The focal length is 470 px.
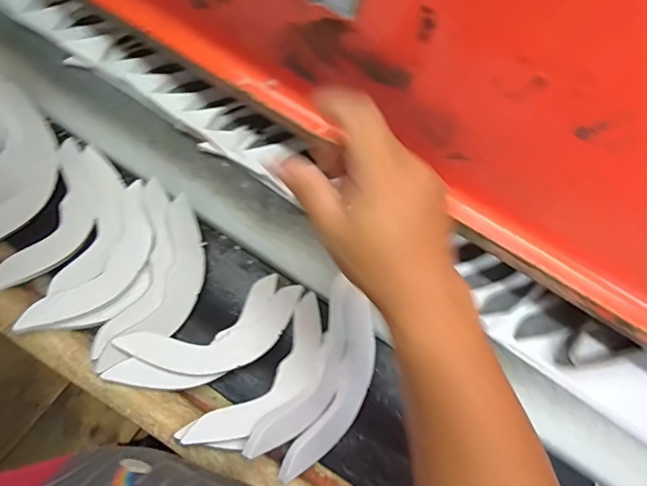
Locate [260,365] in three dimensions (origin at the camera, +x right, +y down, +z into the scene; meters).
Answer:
(-0.063, 0.124, 0.469)

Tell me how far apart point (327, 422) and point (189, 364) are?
0.470ft

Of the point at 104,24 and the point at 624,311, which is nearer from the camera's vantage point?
the point at 624,311

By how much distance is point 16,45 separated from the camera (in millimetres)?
575

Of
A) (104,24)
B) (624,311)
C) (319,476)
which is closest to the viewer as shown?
(624,311)

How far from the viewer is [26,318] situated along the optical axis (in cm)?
42.3

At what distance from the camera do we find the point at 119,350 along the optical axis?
423 mm

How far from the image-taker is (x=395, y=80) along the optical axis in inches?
13.98

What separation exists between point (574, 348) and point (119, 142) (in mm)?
524

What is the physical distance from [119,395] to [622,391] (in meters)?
0.487

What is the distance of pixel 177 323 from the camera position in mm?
472

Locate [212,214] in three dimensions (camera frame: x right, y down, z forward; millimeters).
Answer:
(-121, -31, 508)

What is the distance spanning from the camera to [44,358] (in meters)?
0.431

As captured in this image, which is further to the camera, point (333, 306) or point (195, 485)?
point (333, 306)

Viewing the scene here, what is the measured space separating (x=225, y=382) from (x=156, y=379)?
0.222 feet

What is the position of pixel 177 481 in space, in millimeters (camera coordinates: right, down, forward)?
(-89, 145, 281)

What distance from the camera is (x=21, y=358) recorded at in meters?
1.254

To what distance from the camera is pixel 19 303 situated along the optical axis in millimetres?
453

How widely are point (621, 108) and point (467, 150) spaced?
0.125m

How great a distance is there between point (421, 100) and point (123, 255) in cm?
33.8

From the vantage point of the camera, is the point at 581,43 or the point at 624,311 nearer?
the point at 581,43

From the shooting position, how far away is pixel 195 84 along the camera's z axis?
540 mm

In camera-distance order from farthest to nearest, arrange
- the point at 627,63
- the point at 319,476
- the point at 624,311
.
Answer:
the point at 319,476, the point at 624,311, the point at 627,63
